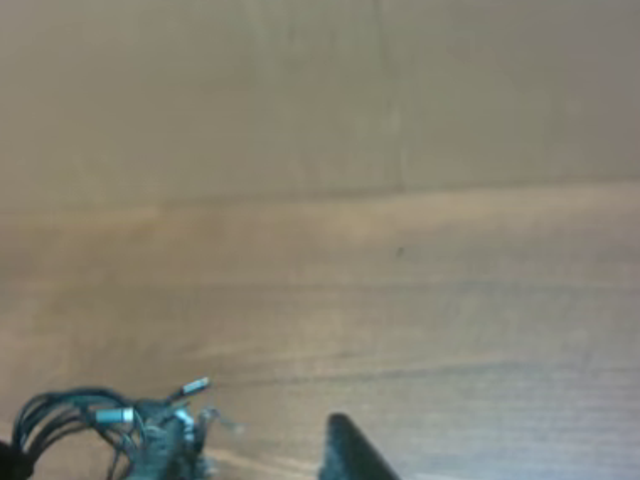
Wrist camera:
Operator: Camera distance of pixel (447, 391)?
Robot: Approximately 0.530m
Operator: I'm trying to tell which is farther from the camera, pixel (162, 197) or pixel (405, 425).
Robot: Pixel (162, 197)
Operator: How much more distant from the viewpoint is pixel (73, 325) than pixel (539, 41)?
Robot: Approximately 0.137m
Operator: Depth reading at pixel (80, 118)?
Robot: Approximately 0.754m
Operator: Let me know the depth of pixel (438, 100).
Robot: Approximately 0.641m
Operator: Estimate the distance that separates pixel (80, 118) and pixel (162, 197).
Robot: Approximately 0.167m
